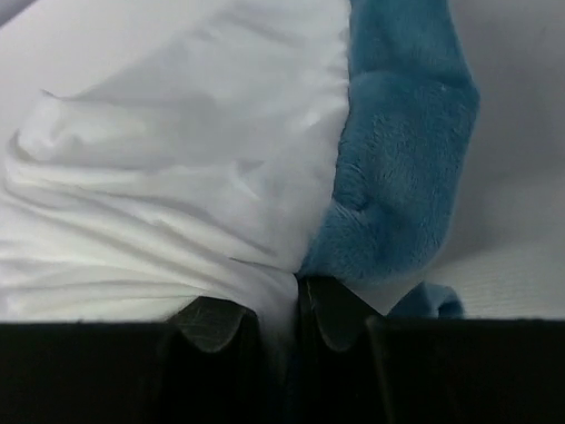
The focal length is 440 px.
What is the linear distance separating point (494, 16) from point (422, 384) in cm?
35.9

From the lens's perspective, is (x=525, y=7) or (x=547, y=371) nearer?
(x=547, y=371)

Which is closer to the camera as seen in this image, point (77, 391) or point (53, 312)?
point (77, 391)

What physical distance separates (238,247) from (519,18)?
0.30 metres

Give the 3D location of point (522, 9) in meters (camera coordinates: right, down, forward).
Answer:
(0.174, -0.147, 0.307)

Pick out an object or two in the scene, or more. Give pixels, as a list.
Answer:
- pillowcase (402, 146)

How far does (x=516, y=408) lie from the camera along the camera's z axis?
3.0cm

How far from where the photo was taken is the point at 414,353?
0.106ft

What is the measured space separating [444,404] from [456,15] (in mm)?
364

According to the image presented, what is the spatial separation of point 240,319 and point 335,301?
2.1 cm

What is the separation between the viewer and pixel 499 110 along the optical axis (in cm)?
31.9

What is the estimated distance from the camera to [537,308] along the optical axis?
0.32 metres

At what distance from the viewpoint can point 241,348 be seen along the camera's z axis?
80mm

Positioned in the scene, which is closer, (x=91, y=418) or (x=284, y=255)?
(x=91, y=418)

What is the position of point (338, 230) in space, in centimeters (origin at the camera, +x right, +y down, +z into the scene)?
(1.6, 0.5, 12.4)

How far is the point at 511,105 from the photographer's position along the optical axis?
31.5 centimetres

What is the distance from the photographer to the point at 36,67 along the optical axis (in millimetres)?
638

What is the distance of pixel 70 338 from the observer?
0.110 ft
